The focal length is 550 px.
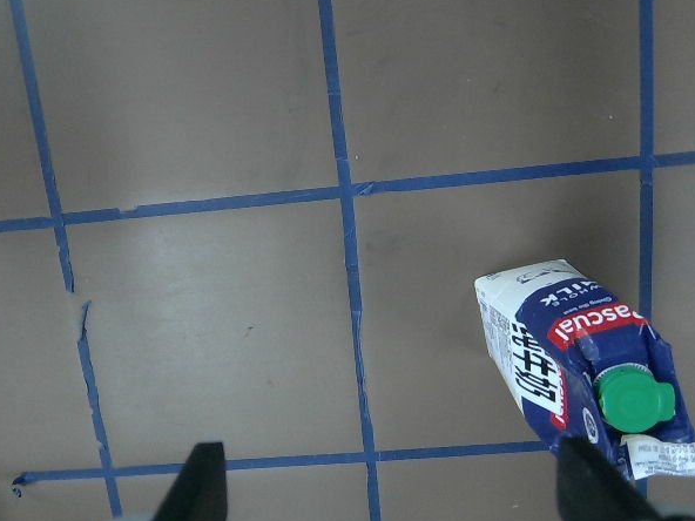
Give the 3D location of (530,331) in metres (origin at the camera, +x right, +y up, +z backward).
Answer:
(0.109, -0.043, -0.327)

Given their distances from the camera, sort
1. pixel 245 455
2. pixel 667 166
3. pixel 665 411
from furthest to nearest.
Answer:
pixel 245 455, pixel 667 166, pixel 665 411

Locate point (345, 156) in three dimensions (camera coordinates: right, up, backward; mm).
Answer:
(-1, 83, -438)

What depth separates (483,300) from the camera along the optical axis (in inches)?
17.08

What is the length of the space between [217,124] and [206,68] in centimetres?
4.4

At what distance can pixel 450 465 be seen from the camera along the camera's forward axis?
19.37 inches

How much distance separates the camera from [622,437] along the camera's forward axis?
10.93 inches

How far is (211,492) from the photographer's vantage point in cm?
13.1

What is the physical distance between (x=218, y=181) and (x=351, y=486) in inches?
11.73

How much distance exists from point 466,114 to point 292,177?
14.6 centimetres

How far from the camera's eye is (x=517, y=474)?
0.490m

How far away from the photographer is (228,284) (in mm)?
466

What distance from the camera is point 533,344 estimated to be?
13.11 inches

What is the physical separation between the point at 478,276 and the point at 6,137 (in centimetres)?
40.7

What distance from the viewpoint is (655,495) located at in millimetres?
489

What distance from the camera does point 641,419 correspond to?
26.8 centimetres

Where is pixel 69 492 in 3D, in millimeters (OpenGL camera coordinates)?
(-264, -221, -520)

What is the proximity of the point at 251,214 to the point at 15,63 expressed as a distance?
0.733ft

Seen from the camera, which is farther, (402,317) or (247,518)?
(247,518)

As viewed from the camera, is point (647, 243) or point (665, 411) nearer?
point (665, 411)

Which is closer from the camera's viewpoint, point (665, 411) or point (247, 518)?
point (665, 411)

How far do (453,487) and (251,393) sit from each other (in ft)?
0.661

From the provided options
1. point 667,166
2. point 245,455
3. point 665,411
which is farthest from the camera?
point 245,455
